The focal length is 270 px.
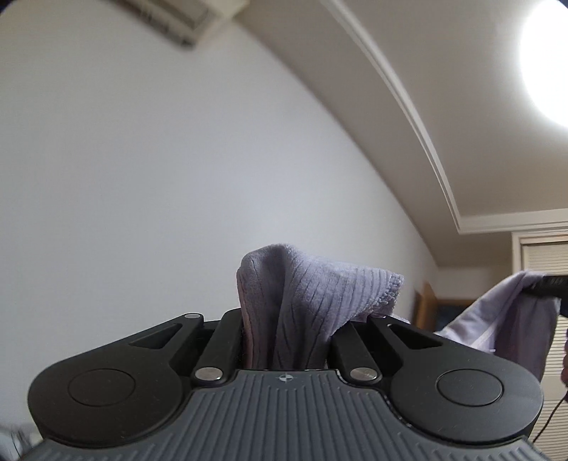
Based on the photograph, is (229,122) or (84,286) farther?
(229,122)

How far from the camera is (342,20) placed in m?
0.81

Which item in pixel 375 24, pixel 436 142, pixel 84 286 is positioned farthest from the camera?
pixel 436 142

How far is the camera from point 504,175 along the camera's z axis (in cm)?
132.6

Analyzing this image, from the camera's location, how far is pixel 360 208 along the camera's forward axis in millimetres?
1392

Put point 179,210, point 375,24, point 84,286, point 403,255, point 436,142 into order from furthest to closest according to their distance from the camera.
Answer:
point 403,255 → point 436,142 → point 375,24 → point 179,210 → point 84,286

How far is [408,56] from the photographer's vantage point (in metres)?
0.94

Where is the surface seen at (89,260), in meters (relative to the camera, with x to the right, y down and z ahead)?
(-0.482, 0.059, 0.525)

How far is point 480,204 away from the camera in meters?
1.66

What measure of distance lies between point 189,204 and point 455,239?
7.075 feet

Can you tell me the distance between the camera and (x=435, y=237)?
6.682ft

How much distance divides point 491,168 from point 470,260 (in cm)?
123.9

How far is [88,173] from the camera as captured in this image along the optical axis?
53.4cm

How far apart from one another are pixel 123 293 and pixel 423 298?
2.17m

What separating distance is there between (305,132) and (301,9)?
57.7 cm

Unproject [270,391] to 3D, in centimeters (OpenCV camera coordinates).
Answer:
(-0.4, 4.0, 6.1)

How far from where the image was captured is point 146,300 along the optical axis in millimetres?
625

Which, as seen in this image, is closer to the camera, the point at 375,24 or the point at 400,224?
the point at 375,24

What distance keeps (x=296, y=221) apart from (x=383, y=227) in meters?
0.76

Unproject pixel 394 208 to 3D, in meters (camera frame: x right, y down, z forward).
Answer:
(0.755, -0.190, 1.720)

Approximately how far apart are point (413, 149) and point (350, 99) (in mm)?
474

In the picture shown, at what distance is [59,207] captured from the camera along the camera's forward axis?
1.557 feet

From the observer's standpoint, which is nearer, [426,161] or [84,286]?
[84,286]
